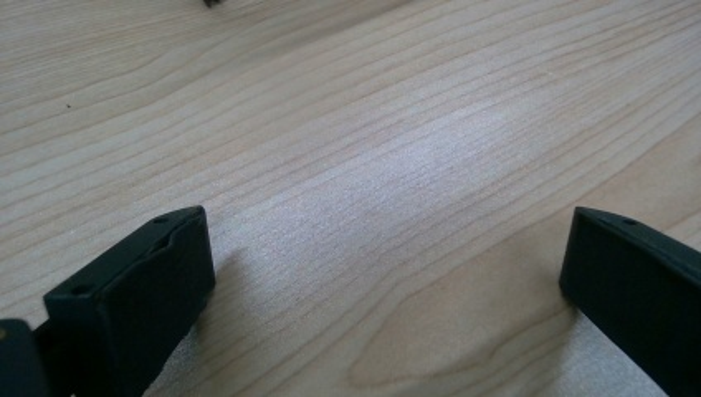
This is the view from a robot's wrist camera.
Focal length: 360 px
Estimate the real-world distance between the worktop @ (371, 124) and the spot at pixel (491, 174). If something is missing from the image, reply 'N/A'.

4.2 centimeters

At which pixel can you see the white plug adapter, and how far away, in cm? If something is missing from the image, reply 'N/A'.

N/A

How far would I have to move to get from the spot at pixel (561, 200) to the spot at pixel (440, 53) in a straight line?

6.9 centimeters

